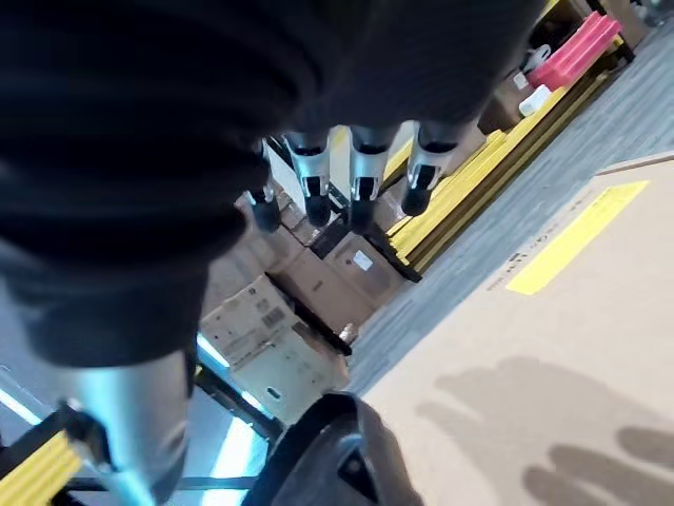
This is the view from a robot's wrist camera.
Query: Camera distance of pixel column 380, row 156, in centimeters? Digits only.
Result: 13.5
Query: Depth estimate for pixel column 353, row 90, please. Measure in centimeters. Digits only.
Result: 7.1
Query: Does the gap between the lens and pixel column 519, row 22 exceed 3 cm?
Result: yes
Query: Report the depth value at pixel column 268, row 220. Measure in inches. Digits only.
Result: 7.4
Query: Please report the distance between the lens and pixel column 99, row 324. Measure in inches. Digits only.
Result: 2.8
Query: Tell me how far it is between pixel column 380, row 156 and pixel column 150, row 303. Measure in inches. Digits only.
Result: 4.0
